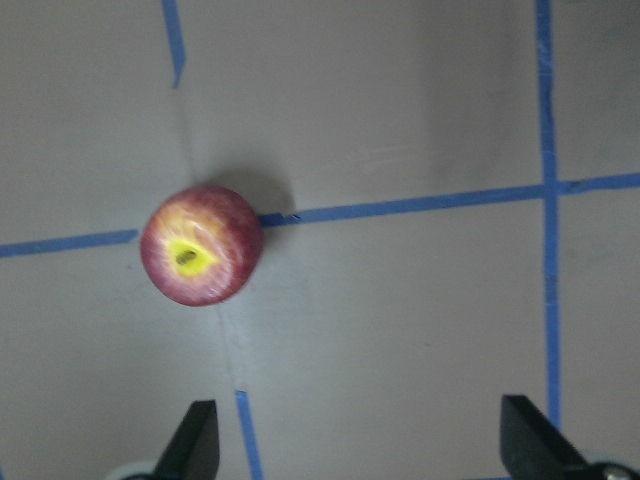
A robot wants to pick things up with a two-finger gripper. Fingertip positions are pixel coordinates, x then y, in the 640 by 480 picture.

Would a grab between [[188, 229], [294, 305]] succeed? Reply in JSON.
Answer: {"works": false, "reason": "finger_hits_object"}

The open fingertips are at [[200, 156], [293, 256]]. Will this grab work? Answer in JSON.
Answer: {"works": false, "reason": "slips"}

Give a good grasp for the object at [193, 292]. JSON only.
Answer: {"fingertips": [[160, 191], [250, 293]]}

